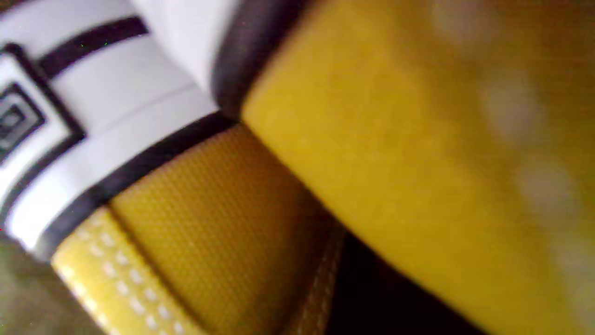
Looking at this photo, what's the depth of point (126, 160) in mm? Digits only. 49
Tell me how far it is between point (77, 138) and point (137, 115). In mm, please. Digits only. 12
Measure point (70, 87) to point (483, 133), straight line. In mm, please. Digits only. 75
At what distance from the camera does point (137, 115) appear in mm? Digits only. 50
